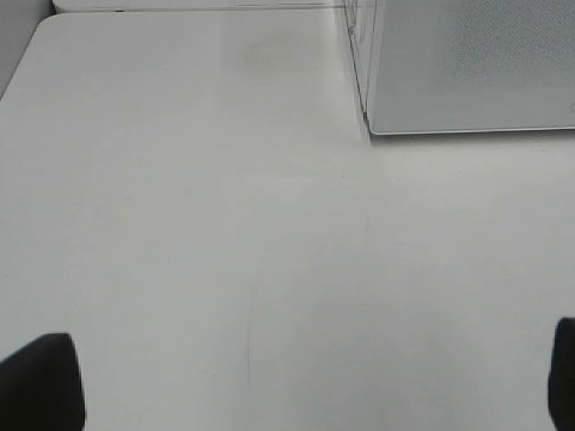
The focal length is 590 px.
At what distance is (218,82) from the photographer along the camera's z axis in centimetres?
60.8

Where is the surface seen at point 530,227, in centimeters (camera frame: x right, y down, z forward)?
(19.4, 1.0, 46.7)

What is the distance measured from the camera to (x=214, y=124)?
56.3cm

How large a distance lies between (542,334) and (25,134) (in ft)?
1.54

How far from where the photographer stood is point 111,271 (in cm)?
44.8

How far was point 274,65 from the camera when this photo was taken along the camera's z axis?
0.63 m

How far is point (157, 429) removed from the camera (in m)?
0.36

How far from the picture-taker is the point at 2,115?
0.58 m

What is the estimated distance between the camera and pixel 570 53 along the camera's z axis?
468mm

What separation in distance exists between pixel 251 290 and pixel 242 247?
0.137 feet

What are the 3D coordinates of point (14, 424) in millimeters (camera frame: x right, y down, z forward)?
(-44, 34, 98)

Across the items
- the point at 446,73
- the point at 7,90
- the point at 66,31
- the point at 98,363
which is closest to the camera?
the point at 98,363

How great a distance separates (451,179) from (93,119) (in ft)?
1.11

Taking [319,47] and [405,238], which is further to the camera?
[319,47]

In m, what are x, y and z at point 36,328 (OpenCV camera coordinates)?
(-0.172, 0.078, 0.415)

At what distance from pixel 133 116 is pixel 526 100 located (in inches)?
14.22

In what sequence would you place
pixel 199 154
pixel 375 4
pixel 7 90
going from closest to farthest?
pixel 375 4, pixel 199 154, pixel 7 90

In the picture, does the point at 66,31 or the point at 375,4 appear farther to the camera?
the point at 66,31

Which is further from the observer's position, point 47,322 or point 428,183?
point 428,183

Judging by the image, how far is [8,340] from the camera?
409 mm

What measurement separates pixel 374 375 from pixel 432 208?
0.528ft

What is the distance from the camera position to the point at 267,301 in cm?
42.6

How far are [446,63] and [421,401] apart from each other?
264 mm
